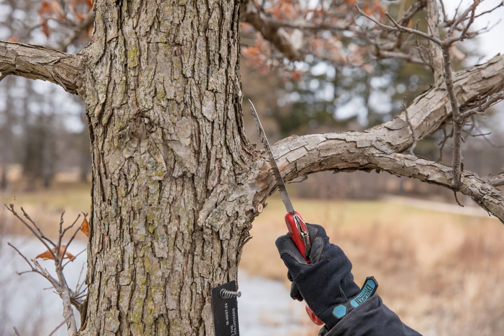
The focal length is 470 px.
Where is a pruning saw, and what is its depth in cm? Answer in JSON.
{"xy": [290, 214], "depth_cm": 79.1}
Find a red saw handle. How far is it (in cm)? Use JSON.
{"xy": [301, 247], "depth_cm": 78.9}
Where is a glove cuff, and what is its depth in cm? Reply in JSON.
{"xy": [349, 304], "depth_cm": 77.0}
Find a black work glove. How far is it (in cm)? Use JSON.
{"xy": [319, 274], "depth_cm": 76.1}
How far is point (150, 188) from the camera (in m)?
0.70
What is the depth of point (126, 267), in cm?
69.7
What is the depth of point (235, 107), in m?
0.75
